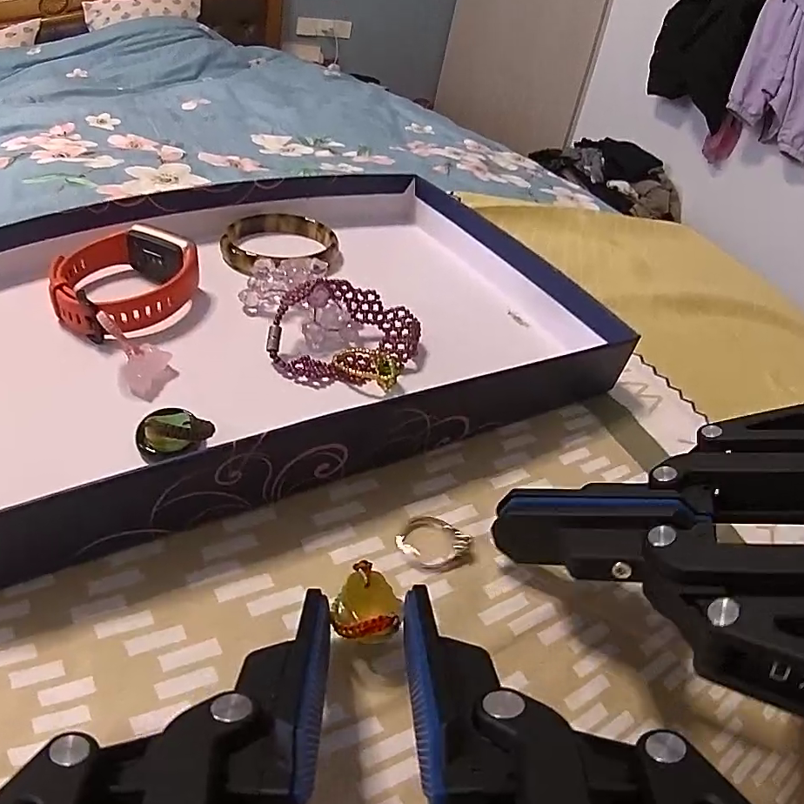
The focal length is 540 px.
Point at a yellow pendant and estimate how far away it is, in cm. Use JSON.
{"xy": [365, 612], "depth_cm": 12.4}
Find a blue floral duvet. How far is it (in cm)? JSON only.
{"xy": [219, 117], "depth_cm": 81.3}
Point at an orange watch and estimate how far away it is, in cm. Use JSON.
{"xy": [157, 254], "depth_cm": 21.7}
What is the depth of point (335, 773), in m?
0.112
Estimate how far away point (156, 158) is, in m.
0.519
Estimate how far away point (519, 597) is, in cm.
15.2
